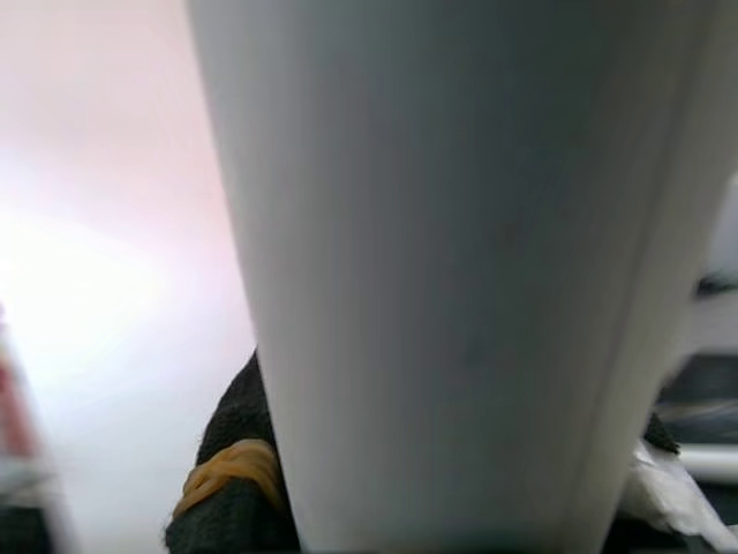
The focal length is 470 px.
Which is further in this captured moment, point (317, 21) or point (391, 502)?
point (391, 502)

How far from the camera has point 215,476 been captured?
0.219ft

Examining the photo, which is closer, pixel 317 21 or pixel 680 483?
pixel 317 21

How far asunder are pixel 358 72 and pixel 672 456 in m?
0.077

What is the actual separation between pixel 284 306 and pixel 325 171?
19 mm

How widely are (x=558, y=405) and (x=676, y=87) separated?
39mm

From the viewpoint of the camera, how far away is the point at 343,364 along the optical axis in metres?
0.060

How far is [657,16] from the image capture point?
0.042 metres

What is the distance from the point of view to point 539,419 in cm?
6.1

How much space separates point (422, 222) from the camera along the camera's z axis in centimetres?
5.1

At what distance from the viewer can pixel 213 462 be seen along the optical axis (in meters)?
0.068

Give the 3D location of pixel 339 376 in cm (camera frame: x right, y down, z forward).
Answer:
(-0.4, 1.4, 6.1)

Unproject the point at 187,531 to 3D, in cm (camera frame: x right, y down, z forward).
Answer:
(-2.6, 3.6, 6.3)

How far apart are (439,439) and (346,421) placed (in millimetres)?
13

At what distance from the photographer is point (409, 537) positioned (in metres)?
0.069

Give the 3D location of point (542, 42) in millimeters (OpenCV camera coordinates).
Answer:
(17, -23, 46)

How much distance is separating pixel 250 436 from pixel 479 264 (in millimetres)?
45

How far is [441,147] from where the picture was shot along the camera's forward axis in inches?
1.95

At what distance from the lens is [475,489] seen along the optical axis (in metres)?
0.066

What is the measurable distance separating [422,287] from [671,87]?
1.29 inches
